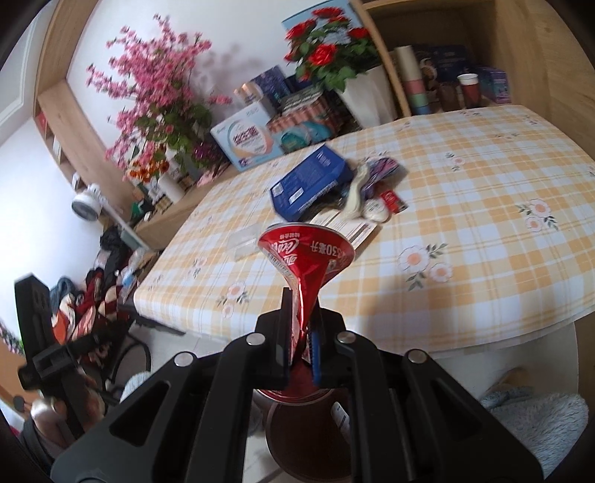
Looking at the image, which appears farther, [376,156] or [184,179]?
[184,179]

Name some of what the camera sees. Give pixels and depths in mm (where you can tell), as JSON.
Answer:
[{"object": "grey fluffy slipper", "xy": [536, 412]}, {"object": "crushed red soda can", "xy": [306, 260], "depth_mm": 98}, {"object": "bin", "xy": [297, 445]}]

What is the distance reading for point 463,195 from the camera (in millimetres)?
262

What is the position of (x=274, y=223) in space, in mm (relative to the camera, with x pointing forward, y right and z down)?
(442, -47, -28)

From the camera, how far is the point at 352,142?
0.555 meters

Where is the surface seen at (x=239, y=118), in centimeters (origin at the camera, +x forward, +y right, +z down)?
(75.9, -22.0, -44.9)

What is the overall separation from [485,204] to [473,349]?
19.3cm

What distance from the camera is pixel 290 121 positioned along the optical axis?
653mm

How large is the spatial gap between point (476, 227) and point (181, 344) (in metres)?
1.314

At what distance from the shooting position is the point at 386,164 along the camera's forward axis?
1.186 ft

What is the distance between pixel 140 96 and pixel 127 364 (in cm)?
167.4

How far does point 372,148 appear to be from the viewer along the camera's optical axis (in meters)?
0.482

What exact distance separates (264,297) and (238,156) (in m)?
0.751

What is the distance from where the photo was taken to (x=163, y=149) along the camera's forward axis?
107.4cm

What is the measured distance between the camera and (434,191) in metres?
0.297

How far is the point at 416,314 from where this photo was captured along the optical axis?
197 millimetres

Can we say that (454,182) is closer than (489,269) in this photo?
No

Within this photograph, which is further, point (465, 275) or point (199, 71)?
point (199, 71)
